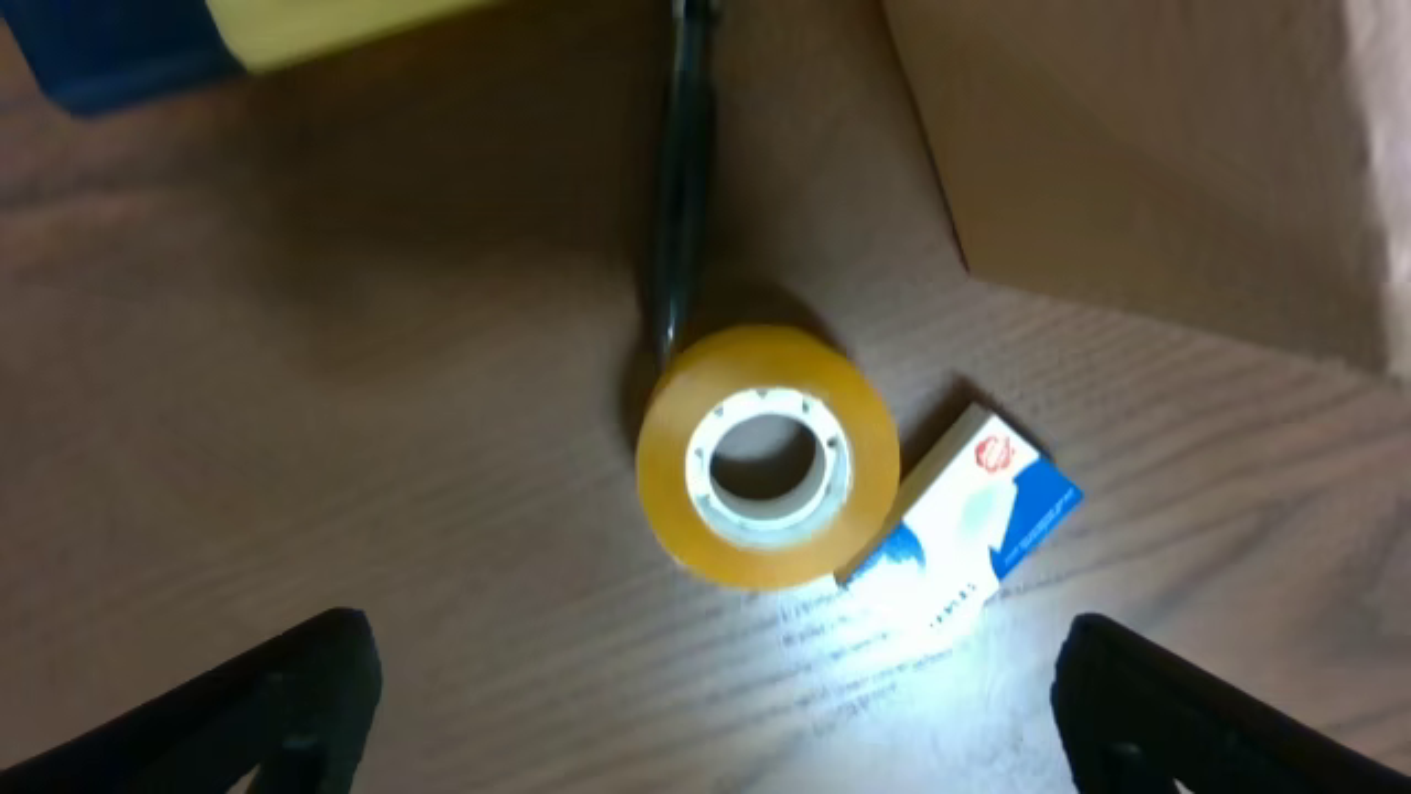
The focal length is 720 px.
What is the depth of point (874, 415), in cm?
14.8
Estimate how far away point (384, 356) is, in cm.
15.6
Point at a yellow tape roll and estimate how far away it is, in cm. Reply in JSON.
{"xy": [757, 543], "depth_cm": 15.2}
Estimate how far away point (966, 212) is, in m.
0.15
